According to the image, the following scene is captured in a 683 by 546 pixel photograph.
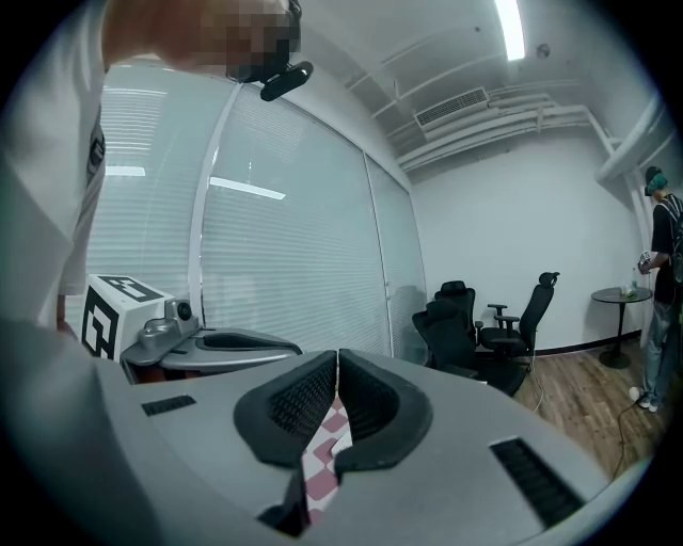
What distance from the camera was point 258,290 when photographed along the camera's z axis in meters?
0.523

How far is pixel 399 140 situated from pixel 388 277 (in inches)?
80.31

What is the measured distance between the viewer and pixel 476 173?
59.58 inches

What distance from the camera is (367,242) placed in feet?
3.459

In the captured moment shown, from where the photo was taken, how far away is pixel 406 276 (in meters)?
1.446

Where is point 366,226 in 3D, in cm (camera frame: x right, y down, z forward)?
(17.0, -30.8, 107.6)

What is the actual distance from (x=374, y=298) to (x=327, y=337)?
1.428 feet

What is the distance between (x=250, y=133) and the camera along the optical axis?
0.531 metres

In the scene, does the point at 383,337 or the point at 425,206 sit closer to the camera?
the point at 383,337

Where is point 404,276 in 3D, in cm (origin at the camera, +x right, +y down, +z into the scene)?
(58.7, 5.2, 143.5)

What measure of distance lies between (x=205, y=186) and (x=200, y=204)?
7.5 cm

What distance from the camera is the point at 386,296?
3.727 ft

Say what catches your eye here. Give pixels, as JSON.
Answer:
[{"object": "person", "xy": [662, 288]}]

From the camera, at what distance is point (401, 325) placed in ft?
4.148

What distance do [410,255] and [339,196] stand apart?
1.064 meters

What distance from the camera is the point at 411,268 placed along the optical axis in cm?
158.5

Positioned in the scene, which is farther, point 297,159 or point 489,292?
point 489,292
